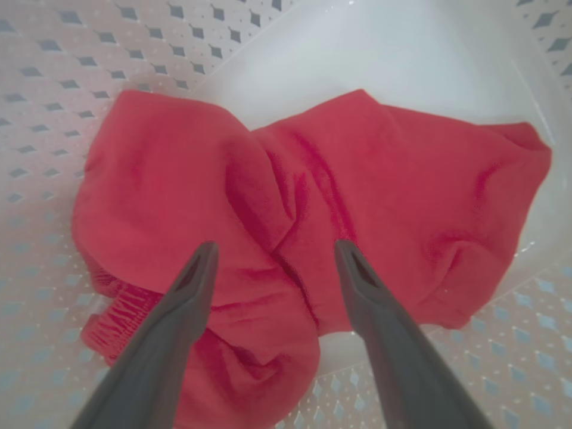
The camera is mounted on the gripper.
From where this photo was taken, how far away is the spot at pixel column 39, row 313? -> 6.2 in
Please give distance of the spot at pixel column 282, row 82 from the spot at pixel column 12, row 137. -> 6.3 in
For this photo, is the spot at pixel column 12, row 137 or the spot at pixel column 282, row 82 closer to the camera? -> The spot at pixel column 12, row 137
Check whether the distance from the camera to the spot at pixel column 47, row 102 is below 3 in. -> No
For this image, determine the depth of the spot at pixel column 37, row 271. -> 6.6 in
